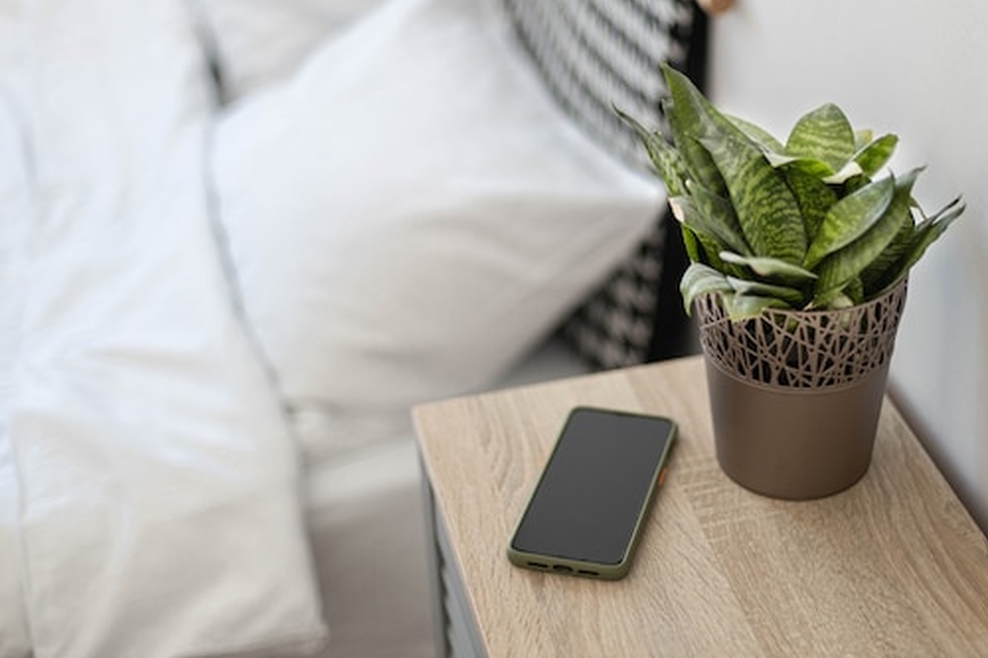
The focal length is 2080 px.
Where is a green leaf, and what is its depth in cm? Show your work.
Pixel: (757, 196)
Edge pixels: (716, 123), (797, 261)
Size in the image = sqrt((797 - 716)^2 + (261 - 123)^2) = 160 px
Physical size: about 10.1 cm
Depth = focal length * physical size / size in the image = 2080 * 10.1 / 160 = 131.3 cm
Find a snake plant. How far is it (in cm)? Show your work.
Pixel: (785, 206)
Edge pixels: (619, 111), (919, 253)
Size in the image = sqrt((919 - 619)^2 + (253 - 111)^2) = 332 px
Physical size: about 21.1 cm
Depth = focal length * physical size / size in the image = 2080 * 21.1 / 332 = 132.2 cm
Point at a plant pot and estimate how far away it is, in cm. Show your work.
Pixel: (799, 394)
Edge pixels: (738, 483), (904, 281)
Size in the image = sqrt((904 - 738)^2 + (483 - 281)^2) = 261 px
Physical size: about 16.9 cm
Depth = focal length * physical size / size in the image = 2080 * 16.9 / 261 = 134.7 cm
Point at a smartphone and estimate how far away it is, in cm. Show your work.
Pixel: (593, 494)
Edge pixels: (546, 570), (643, 415)
Size in the image = sqrt((643 - 546)^2 + (570 - 415)^2) = 183 px
Physical size: about 12.2 cm
Depth = focal length * physical size / size in the image = 2080 * 12.2 / 183 = 138.7 cm
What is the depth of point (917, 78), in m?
1.409
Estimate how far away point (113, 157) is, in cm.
208.3
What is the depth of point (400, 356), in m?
1.757
